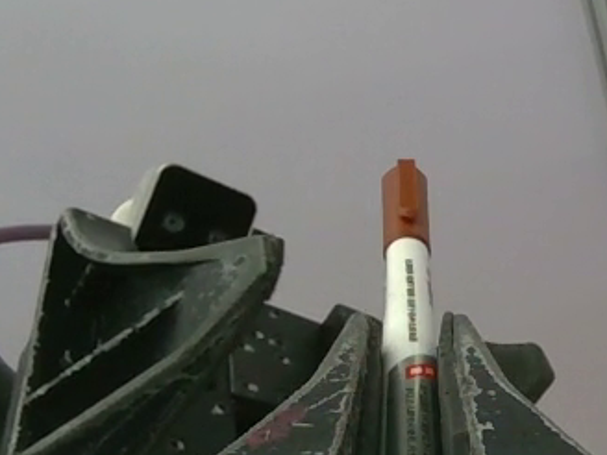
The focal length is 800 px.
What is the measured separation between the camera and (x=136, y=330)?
0.652 feet

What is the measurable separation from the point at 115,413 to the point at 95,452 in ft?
0.039

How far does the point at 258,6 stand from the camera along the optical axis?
0.786 meters

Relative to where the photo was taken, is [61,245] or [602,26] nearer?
[61,245]

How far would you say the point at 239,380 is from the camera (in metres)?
0.262

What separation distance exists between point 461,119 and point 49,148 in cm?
40.7

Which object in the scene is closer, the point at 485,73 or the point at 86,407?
the point at 86,407

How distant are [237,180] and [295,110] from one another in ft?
0.294

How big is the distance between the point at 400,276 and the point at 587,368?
32.48 inches

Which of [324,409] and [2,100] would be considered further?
[2,100]

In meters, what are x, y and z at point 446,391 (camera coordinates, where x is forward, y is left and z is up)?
(0.103, -0.019, -0.021)

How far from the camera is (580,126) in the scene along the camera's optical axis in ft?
2.960

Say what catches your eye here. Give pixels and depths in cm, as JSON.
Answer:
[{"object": "capped marker", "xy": [404, 330], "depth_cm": 13.6}]

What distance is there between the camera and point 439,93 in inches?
33.25

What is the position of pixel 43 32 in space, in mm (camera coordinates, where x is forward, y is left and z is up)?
(728, 217, 167)

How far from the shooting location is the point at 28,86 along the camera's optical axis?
28.46 inches

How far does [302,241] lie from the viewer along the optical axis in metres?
0.790

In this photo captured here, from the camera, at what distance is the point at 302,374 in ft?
0.921
